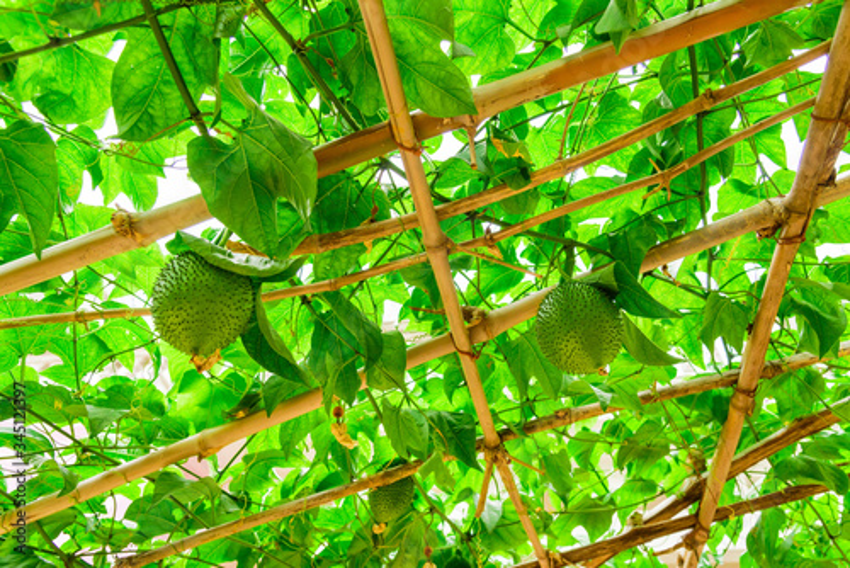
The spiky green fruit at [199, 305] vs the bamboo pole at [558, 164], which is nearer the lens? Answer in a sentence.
The closer one is the spiky green fruit.
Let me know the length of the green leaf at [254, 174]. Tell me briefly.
181 mm or so.
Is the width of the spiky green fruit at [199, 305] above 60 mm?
yep
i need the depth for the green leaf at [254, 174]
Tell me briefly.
Approximately 926 mm.
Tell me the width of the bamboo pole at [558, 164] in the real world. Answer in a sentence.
That'd be about 19 mm.
